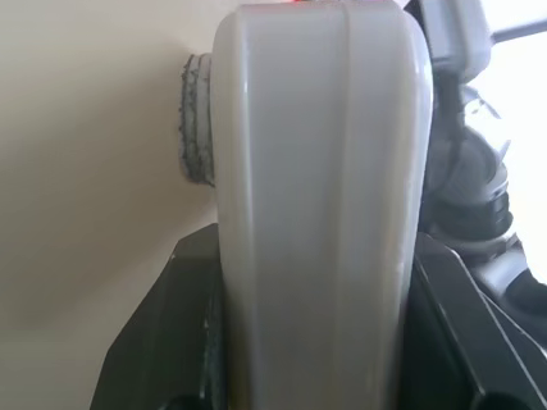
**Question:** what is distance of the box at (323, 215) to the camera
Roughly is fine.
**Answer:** 0.06m

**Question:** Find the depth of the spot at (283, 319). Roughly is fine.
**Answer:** 0.07m

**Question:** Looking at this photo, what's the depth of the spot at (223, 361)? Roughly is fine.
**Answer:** 0.07m

